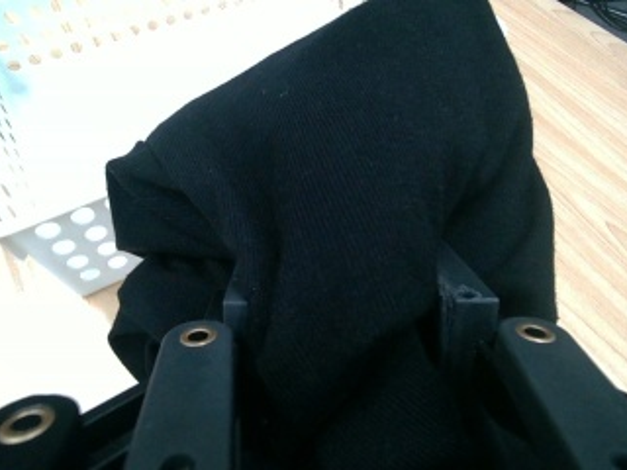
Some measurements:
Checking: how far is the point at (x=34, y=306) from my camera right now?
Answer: 0.234 m
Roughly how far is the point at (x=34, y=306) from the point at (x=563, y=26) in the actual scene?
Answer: 0.484 m
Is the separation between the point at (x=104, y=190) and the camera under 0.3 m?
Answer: yep
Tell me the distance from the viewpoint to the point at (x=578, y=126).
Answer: 0.330 m
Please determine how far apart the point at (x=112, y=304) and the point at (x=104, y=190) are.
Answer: 0.086 m
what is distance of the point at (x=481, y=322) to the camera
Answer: 0.070 m
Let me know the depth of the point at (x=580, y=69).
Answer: 0.367 m
